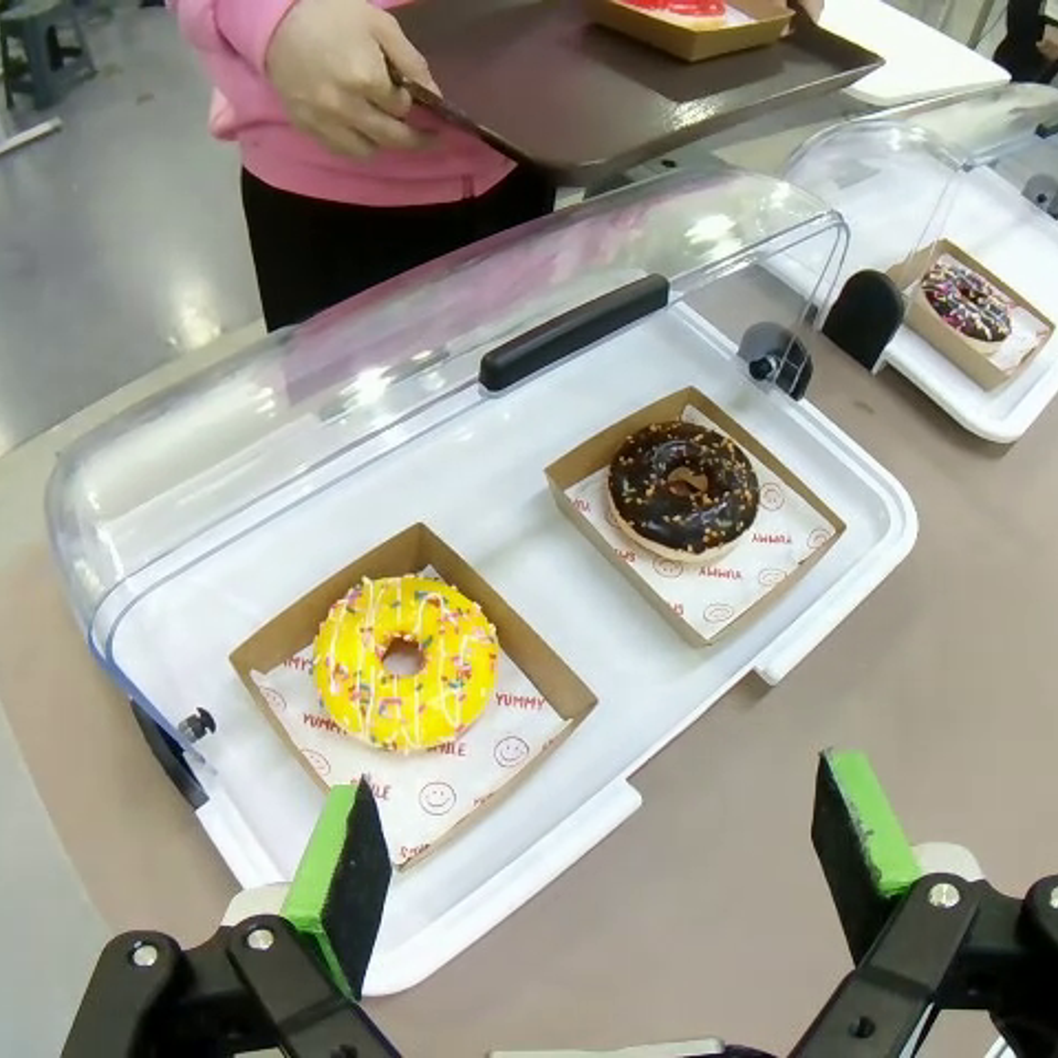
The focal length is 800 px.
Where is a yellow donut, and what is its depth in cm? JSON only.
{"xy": [404, 715], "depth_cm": 37.4}
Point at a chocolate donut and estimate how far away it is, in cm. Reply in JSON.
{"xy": [682, 486], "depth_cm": 47.9}
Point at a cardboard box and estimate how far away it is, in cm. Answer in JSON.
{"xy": [644, 27], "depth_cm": 52.4}
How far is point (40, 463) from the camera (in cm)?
142.9
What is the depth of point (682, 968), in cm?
36.0
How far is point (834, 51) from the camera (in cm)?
56.8
